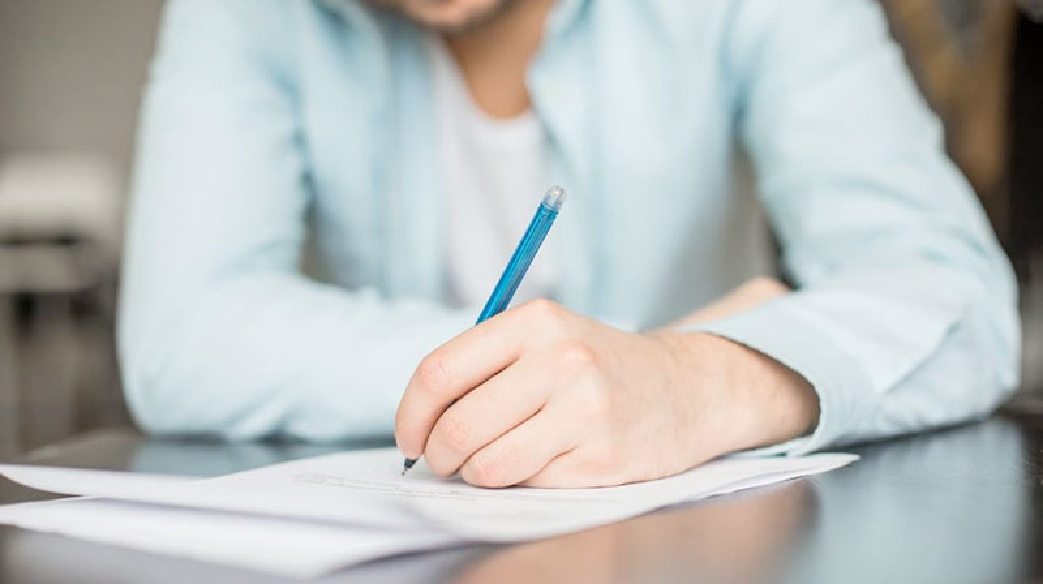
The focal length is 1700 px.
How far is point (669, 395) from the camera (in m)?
0.735
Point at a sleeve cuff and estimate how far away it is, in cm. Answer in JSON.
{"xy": [805, 360], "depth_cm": 78.9}
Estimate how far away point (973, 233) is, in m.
0.946
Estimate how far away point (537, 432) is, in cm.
69.2
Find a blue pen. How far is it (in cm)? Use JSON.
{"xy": [519, 262], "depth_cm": 71.9}
